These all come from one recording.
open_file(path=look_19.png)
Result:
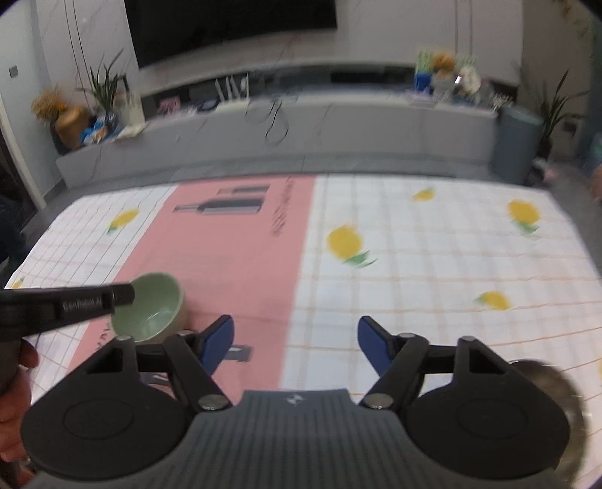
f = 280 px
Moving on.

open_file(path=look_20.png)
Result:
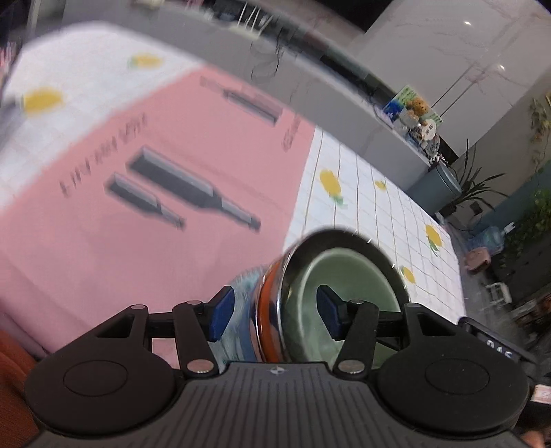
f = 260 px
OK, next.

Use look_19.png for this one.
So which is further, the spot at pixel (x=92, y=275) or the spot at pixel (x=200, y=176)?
The spot at pixel (x=200, y=176)
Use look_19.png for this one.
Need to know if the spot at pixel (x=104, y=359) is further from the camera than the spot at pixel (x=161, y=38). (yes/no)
No
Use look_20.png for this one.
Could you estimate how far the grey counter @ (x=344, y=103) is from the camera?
1.3 m
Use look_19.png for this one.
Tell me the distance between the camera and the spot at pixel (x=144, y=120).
1.6 m
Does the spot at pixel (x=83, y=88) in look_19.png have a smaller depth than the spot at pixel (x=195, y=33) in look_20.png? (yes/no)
No
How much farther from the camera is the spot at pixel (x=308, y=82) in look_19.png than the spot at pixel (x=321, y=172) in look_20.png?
1.0 m
